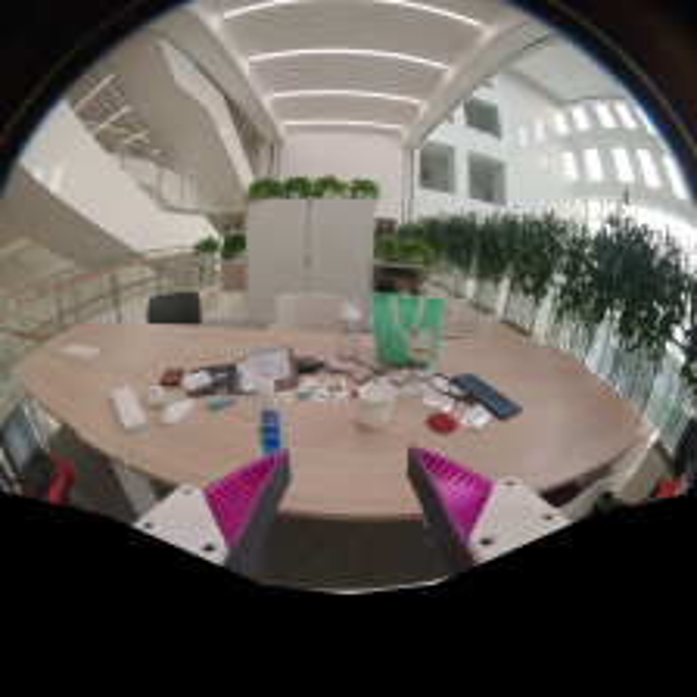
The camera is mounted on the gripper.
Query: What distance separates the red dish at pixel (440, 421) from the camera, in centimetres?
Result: 71.3 cm.
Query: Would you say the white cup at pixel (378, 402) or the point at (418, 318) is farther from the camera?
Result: The point at (418, 318).
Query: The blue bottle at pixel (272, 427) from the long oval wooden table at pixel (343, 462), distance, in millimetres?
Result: 180 mm.
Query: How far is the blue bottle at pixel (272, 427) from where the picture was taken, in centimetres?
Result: 49.2 cm.
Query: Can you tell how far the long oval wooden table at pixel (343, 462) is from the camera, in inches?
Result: 22.1 in.
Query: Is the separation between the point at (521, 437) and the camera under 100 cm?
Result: Yes.
